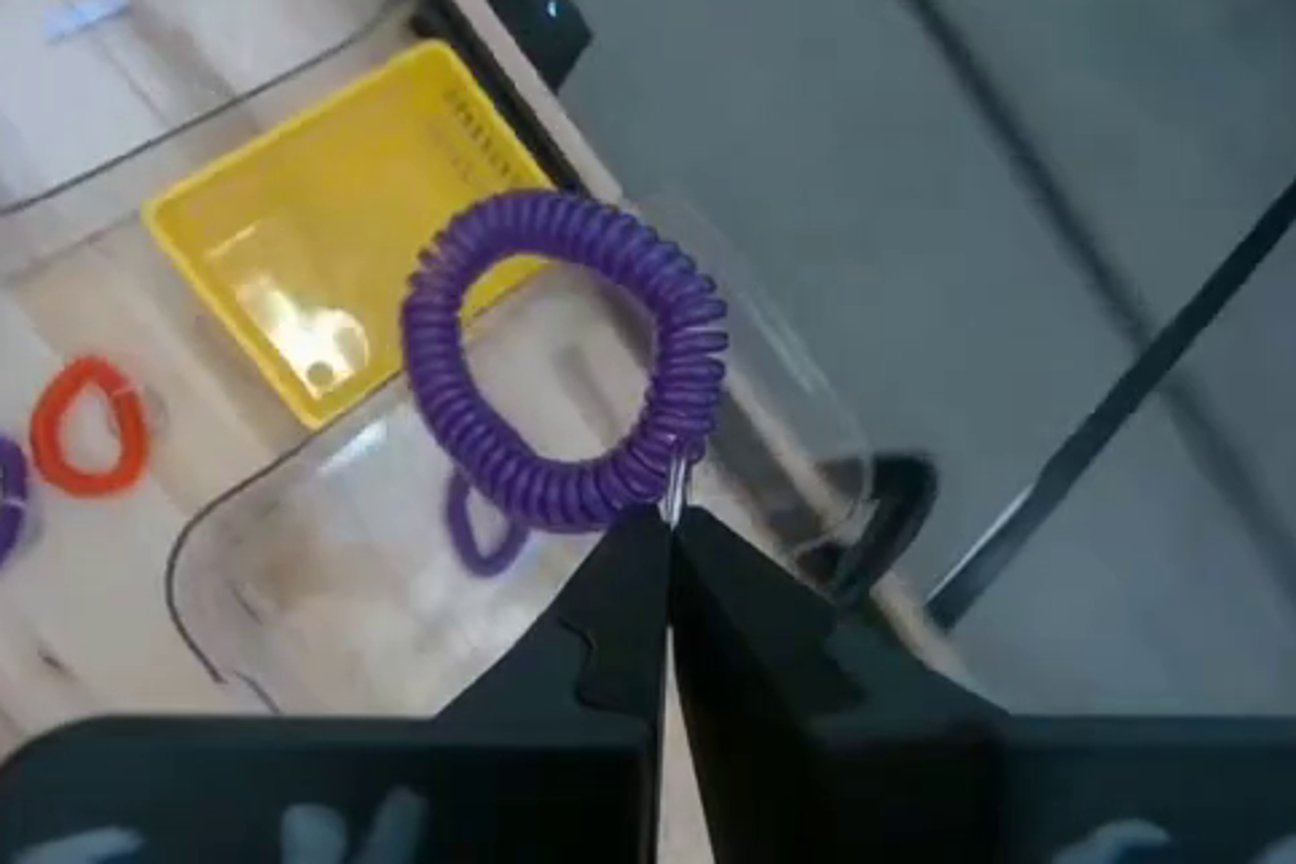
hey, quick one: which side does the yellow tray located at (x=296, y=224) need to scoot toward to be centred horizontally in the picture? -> Right
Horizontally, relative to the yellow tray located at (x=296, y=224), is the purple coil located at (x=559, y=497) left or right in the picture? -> Right
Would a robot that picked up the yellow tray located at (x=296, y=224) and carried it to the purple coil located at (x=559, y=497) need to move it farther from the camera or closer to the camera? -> Closer
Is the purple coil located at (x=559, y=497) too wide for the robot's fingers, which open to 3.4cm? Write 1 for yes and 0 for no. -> 1
